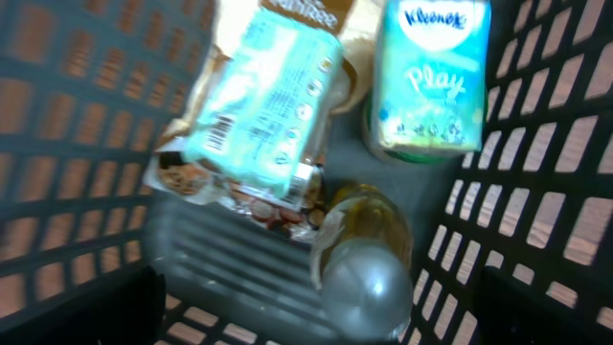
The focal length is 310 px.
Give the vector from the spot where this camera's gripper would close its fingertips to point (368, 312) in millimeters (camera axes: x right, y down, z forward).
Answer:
(21, 11, 5)

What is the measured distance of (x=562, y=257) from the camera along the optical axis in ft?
0.405

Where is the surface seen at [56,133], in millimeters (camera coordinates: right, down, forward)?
(-140, -22, 172)

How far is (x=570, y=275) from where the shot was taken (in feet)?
0.385

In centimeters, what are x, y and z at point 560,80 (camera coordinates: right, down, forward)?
(13.4, -4.9, 16.3)

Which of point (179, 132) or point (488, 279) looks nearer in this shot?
point (488, 279)

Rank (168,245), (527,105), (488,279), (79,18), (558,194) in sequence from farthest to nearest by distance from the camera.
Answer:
1. (168,245)
2. (527,105)
3. (79,18)
4. (558,194)
5. (488,279)

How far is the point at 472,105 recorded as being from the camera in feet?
0.487

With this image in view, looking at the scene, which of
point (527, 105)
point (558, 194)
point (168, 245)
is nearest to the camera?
point (558, 194)

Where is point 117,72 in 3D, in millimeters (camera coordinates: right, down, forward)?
(-120, -64, 195)

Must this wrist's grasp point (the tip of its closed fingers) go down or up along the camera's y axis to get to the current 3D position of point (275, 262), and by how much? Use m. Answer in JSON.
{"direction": "down", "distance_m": 0.044}

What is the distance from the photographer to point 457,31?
5.89 inches

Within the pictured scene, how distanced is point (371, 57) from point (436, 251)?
6.14 inches

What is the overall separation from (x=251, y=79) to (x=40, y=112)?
0.402 feet

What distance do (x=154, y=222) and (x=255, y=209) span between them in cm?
9.6

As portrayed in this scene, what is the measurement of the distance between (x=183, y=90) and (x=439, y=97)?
0.654 feet

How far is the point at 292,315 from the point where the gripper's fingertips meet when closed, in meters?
0.197

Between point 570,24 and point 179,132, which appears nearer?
point 570,24

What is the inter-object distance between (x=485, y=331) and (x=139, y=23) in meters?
0.239

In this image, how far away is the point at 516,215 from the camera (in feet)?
0.520

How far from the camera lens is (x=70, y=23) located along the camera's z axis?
15.9cm

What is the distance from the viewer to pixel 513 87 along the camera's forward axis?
0.205 meters

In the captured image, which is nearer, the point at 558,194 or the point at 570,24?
the point at 558,194

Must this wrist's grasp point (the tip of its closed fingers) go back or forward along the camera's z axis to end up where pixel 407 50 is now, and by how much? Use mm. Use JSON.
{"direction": "forward", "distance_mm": 56}

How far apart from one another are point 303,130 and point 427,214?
124 mm

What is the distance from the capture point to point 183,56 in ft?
0.799

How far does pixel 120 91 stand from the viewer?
20.2 cm
